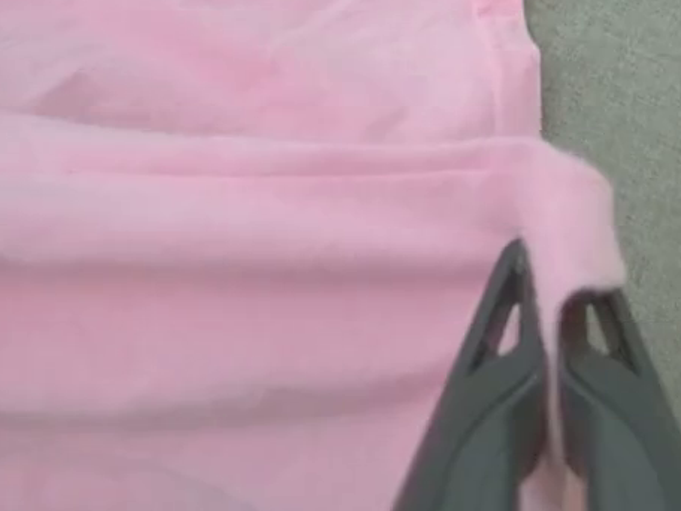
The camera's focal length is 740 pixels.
Where along the depth axis is the spot at [363, 466], counting from the camera?
A: 20.4 centimeters B: 37.4 centimeters
=> A
Where along the depth axis is the spot at [293, 372], counting from the camera?
A: 21.0 centimeters B: 11.9 centimeters
=> A
Where along the depth axis is the spot at [371, 117], counting from the camera?
A: 23.8 centimeters B: 12.4 centimeters C: 3.4 centimeters D: 6.5 centimeters
=> A
Where along the depth axis is the spot at [359, 326], counting from the camera?
A: 21.3 centimeters B: 43.9 centimeters C: 63.1 centimeters D: 30.6 centimeters
=> A
Where along the depth axis is the spot at [194, 332], counting from the camera?
A: 38.5 centimeters B: 67.9 centimeters C: 21.8 centimeters D: 12.4 centimeters
=> C
Where along the depth axis is the spot at [102, 154], counting from the camera?
A: 14.7 centimeters B: 23.3 centimeters
=> B
